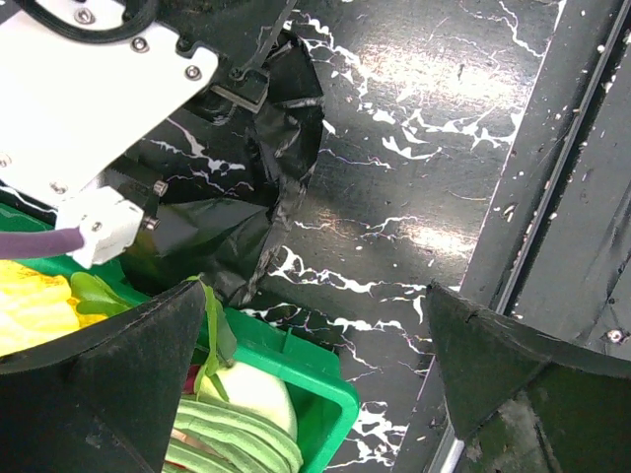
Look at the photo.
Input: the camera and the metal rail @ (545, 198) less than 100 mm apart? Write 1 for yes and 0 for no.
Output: 0
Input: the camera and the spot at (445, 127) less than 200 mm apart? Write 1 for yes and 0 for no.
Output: 0
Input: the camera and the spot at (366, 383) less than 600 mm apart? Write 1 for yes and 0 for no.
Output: 1
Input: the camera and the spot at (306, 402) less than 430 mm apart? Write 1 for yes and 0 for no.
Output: 1
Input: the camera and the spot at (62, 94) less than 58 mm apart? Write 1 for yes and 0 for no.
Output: 0
